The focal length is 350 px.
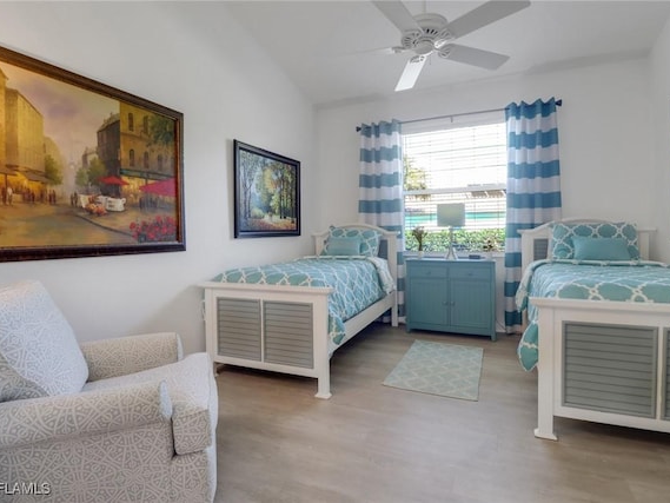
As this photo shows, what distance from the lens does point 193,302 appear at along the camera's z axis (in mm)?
2775

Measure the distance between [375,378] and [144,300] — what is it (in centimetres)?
171

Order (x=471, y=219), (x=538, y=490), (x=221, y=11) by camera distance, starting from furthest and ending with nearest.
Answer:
(x=471, y=219), (x=221, y=11), (x=538, y=490)

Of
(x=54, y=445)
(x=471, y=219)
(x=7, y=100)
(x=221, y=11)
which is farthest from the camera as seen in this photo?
(x=471, y=219)

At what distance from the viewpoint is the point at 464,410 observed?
210 cm

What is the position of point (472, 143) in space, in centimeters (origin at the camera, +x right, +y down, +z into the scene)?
(158, -124, 394)

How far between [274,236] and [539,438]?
2825mm

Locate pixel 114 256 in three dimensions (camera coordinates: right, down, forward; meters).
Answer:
(-1.36, 0.03, 2.20)

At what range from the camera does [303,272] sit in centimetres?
257

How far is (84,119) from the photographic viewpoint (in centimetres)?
204

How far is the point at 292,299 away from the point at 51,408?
1437 millimetres

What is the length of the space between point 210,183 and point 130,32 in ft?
3.60

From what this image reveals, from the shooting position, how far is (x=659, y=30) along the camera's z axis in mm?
2859

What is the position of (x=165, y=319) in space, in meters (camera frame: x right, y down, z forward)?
(-1.21, 0.49, 2.55)

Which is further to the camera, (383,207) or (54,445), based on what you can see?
(383,207)

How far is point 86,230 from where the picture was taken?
2052 mm

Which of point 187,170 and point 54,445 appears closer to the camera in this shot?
point 54,445

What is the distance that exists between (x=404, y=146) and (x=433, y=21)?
222 centimetres

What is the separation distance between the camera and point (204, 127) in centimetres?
287

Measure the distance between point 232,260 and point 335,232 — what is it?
1368mm

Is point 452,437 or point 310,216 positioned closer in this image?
point 452,437

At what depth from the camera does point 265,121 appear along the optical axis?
3.61m

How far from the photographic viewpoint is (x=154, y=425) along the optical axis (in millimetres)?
1195
